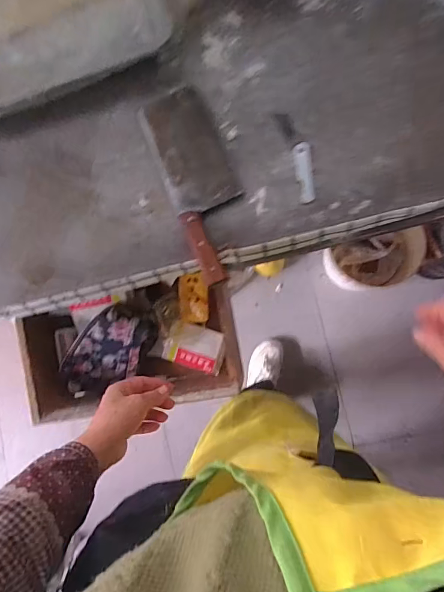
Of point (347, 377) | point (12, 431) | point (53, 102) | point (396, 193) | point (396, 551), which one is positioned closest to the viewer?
point (396, 551)

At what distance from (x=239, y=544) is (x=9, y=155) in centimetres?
64.9

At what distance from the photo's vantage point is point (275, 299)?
1.37 meters

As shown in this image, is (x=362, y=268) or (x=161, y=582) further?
(x=362, y=268)

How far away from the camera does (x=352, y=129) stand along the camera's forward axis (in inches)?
22.47

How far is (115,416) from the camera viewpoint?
474 mm

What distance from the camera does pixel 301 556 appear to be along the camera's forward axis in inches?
7.81

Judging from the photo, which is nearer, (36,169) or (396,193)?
(396,193)

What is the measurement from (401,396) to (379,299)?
306mm

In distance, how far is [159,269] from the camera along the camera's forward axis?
1.925ft

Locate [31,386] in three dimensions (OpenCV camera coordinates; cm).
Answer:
(-32.6, 15.6, 68.4)

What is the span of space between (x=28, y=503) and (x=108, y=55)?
59.1cm

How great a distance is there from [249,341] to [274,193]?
85.9cm

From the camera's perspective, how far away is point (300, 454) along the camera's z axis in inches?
18.99

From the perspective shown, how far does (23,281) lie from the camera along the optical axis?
0.62 meters

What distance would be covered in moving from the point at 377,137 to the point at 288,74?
0.538 ft

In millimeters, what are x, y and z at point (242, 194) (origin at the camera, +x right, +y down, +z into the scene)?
(29, -147, 576)

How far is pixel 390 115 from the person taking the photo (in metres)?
0.56

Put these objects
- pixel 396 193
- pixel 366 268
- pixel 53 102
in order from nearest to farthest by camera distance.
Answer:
pixel 396 193 < pixel 53 102 < pixel 366 268

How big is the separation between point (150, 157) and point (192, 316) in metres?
0.29

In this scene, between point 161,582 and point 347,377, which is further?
point 347,377

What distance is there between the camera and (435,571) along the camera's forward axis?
178 mm

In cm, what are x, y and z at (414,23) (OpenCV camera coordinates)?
(27.9, -39.3, 57.6)
